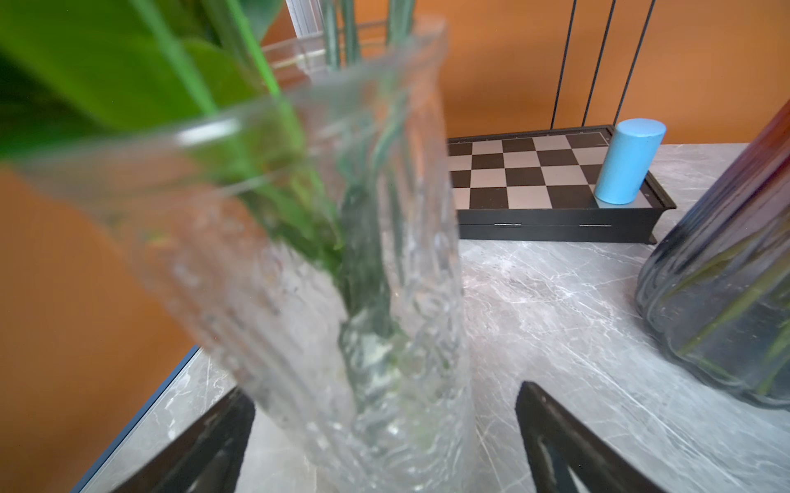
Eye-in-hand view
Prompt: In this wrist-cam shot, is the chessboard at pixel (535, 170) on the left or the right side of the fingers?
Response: right

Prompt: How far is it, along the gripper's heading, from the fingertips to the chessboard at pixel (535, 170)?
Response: approx. 23.2cm

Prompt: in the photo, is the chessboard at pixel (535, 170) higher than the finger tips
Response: yes

